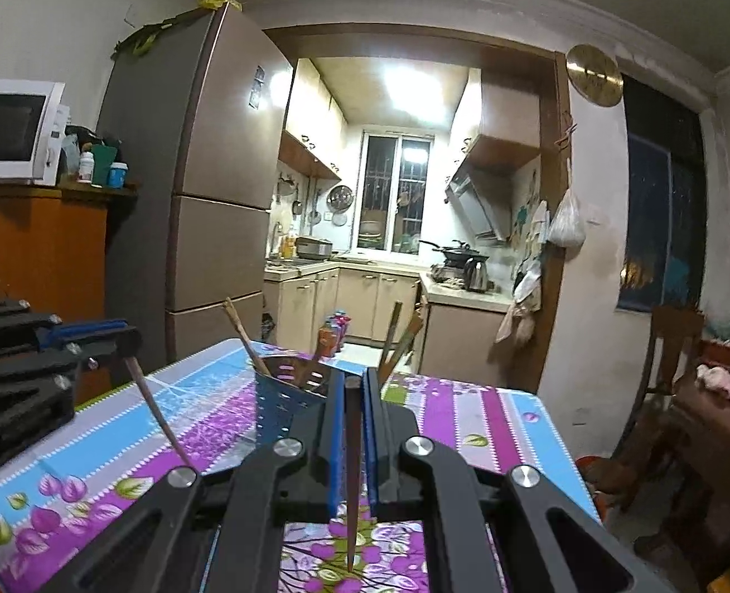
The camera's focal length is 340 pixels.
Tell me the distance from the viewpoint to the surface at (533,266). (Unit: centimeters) 151.3cm
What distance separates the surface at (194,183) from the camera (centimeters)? 90.3cm
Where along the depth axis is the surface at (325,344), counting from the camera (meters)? 2.772m
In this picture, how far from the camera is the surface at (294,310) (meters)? 2.144m
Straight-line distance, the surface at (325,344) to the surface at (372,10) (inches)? 94.3in
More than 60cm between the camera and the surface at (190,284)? yes
